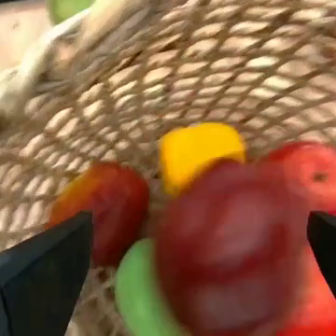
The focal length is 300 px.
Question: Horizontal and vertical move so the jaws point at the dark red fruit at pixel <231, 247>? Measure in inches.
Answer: Right 0.7 in; down 1.3 in

